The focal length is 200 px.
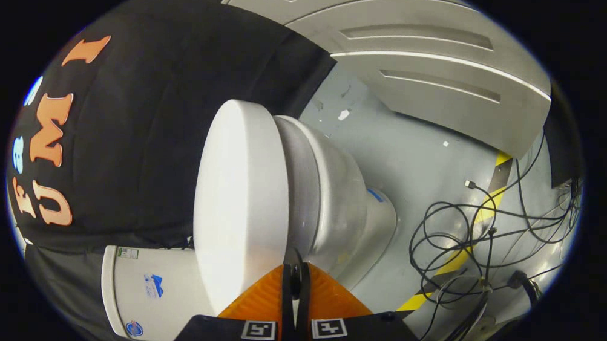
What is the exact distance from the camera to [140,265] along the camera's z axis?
0.321 meters

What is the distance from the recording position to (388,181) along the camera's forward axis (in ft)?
1.711

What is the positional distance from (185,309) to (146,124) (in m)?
0.806

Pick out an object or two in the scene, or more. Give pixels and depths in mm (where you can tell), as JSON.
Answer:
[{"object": "closed toilet lid", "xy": [241, 205]}, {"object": "floor", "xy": [416, 158], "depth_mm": 478}]

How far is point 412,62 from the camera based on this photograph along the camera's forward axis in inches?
9.03

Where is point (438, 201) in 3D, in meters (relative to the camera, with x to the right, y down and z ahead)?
(0.336, 0.078, 0.404)

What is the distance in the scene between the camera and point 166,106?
2.129 feet

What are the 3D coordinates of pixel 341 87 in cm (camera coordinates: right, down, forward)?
(15.2, -38.6, 72.9)

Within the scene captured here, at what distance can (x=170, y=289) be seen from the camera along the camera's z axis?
30.9 centimetres

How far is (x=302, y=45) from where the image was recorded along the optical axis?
2.611 feet

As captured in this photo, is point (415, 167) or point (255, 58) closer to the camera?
point (415, 167)

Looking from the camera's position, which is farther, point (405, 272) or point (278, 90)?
point (278, 90)

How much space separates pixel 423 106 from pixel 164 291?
0.789 m

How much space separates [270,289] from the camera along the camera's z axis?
93mm

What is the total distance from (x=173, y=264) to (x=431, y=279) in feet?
2.163

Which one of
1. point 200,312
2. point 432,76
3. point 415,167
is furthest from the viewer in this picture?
point 415,167

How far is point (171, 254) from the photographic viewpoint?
42.0 centimetres

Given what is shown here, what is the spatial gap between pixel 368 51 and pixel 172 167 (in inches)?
37.49
